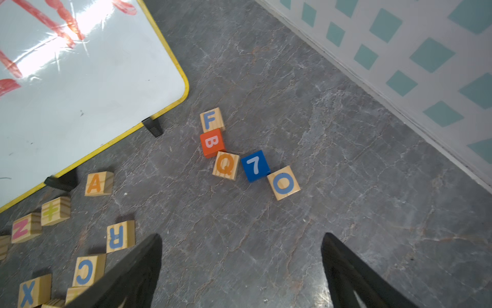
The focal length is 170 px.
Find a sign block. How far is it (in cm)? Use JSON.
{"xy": [55, 210], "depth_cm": 24.5}
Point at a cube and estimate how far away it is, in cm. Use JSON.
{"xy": [257, 169], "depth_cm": 21.7}
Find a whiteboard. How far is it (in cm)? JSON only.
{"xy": [91, 71], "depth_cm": 21.3}
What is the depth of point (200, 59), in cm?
30.1
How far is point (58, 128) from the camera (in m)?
0.228
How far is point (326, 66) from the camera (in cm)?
26.4
